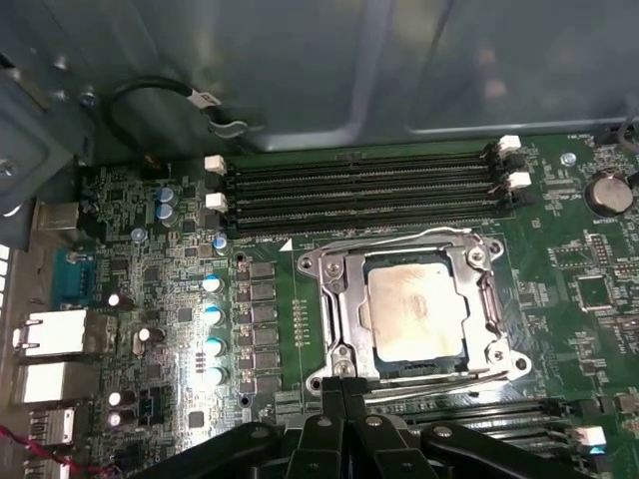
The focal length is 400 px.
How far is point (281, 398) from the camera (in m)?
0.17
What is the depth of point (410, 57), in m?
0.16
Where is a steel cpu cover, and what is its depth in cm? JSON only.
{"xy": [356, 317], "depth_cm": 18.0}
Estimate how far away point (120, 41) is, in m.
0.14
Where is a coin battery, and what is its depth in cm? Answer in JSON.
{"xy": [608, 193], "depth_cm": 20.1}
